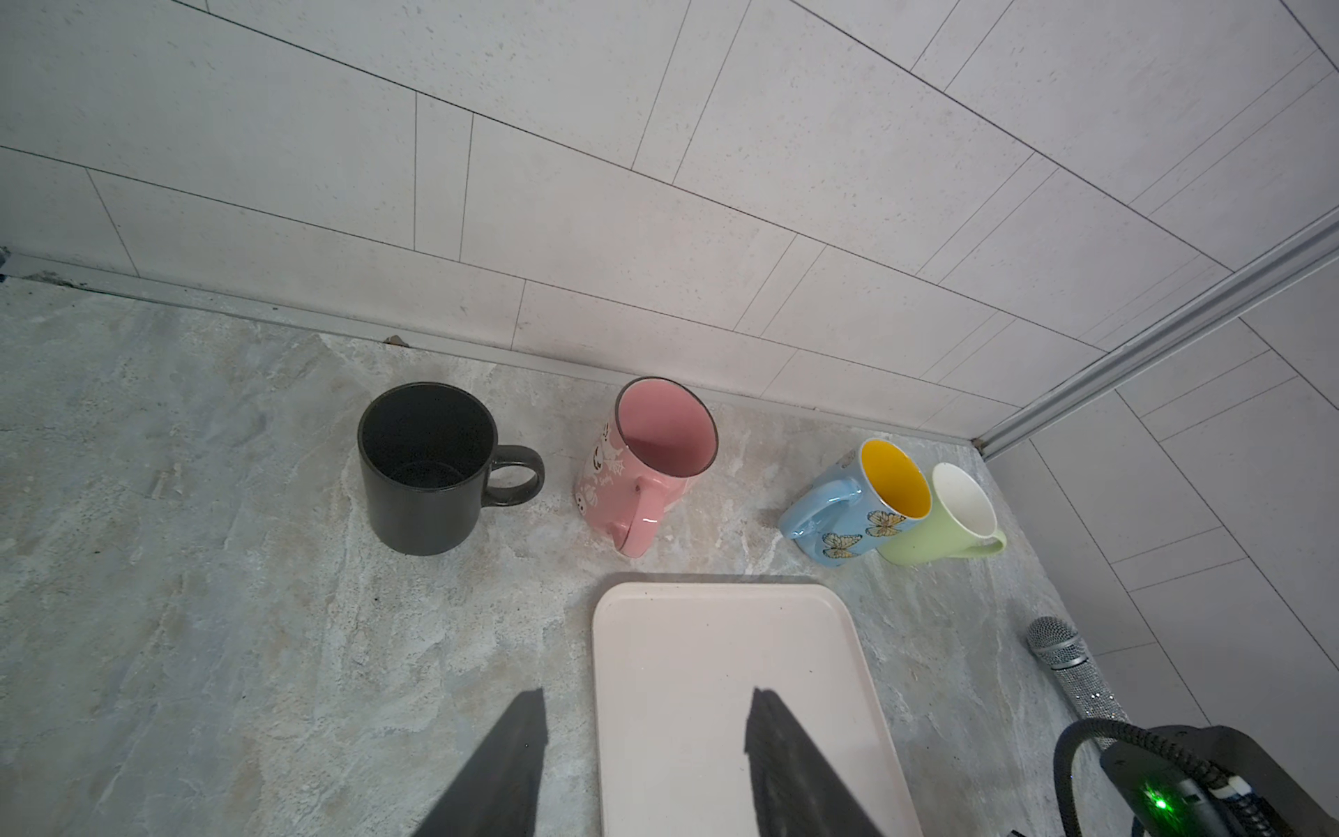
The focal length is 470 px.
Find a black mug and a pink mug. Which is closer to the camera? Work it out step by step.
Black mug: at (429, 448), depth ≈ 36.0 cm
Pink mug: at (657, 443), depth ≈ 41.0 cm
Comparison: 36.0 < 41.0
Answer: black mug
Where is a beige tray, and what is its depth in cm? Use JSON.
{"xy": [690, 643], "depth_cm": 38.9}
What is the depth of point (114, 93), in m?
0.30
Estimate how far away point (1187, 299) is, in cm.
58.5
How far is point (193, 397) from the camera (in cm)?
33.4
